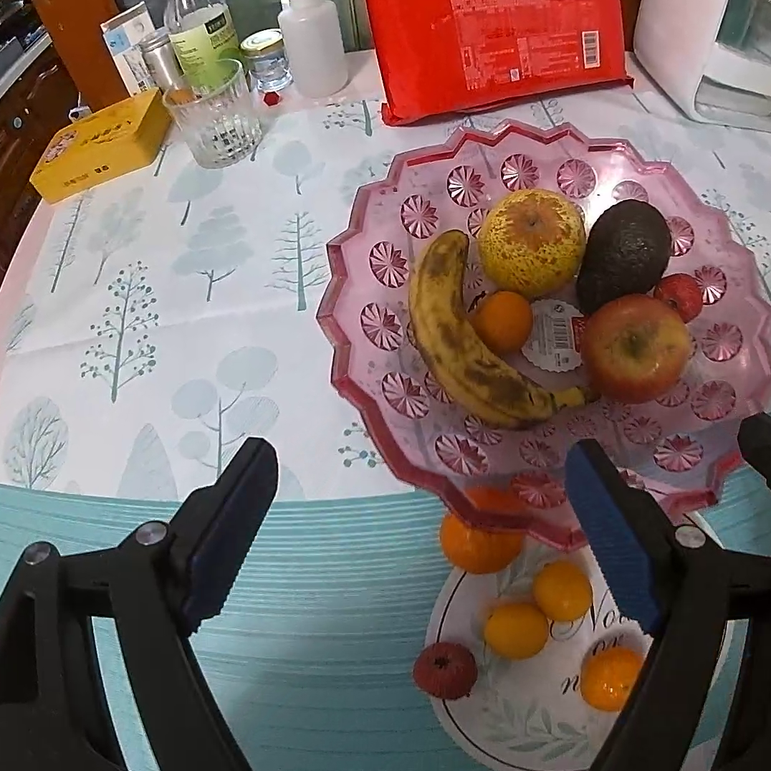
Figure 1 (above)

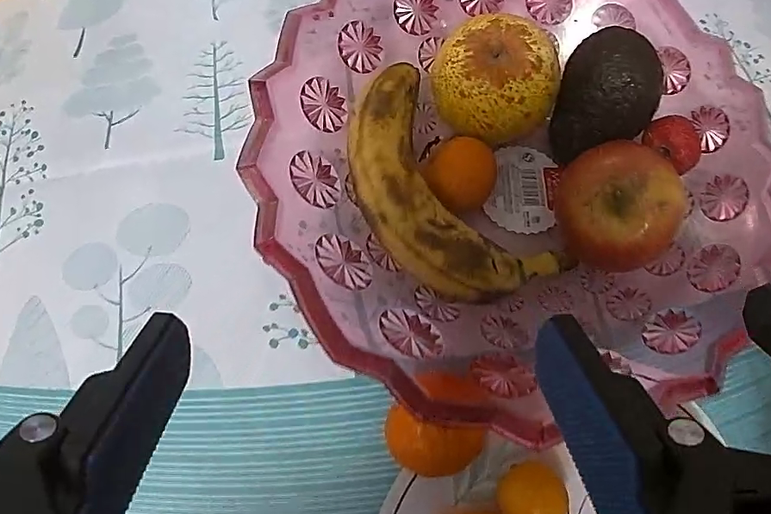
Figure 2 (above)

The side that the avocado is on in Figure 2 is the right.
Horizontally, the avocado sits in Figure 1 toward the right.
